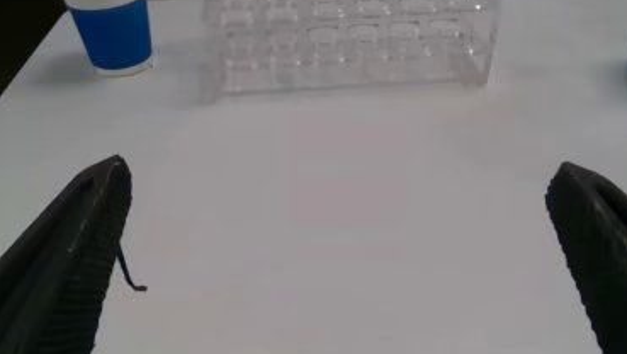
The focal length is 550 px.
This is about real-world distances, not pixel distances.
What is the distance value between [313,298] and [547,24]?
0.415 metres

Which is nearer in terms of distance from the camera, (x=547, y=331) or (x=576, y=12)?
(x=547, y=331)

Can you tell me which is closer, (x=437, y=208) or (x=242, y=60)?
(x=437, y=208)

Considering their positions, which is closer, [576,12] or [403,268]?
[403,268]

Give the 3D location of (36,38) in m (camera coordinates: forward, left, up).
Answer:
(2.336, 1.202, 0.600)

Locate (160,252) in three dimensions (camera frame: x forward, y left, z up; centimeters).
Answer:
(33.6, 9.5, -4.7)

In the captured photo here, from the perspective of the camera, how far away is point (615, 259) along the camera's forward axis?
9.4 centimetres

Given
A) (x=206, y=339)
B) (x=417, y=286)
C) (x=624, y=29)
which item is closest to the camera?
(x=206, y=339)

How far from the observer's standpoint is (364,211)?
0.360 m

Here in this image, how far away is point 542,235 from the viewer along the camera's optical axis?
341 millimetres

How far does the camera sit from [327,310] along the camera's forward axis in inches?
11.82

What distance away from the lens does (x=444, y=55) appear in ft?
1.559

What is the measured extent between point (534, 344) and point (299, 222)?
15.2 cm

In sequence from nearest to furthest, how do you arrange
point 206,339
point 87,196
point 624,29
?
point 87,196 → point 206,339 → point 624,29

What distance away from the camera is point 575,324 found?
29.1 centimetres

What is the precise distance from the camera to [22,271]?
80mm

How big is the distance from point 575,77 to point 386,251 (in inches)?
10.65

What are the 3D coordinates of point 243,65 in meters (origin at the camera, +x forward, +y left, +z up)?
(0.468, 0.060, 0.094)

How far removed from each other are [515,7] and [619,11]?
0.102 metres

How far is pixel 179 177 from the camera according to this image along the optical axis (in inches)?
15.39

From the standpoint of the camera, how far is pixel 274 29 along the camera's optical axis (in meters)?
0.449

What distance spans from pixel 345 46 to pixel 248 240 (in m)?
0.201

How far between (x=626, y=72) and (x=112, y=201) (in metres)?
0.503
